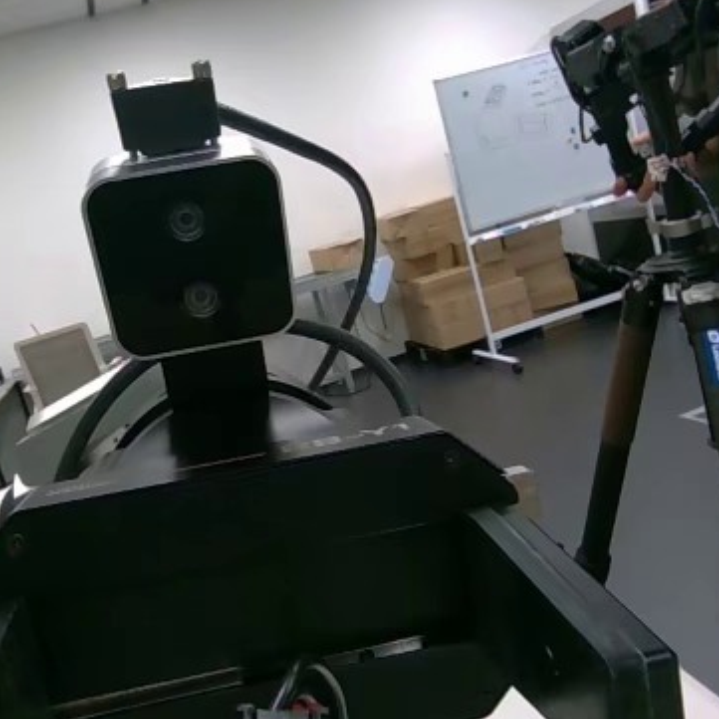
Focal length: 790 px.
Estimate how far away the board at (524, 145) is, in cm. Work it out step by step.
True size ≈ 83.1 cm
Edges: (502, 65), (543, 212)
Size in the image = √((543 - 502)² + (212 - 65)²) = 153 px
Depth = focal length · true size / size in the image = 790 · 83.1 / 153 = 429.1 cm
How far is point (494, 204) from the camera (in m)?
4.314
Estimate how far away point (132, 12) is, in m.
4.584
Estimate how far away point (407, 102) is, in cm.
494.1
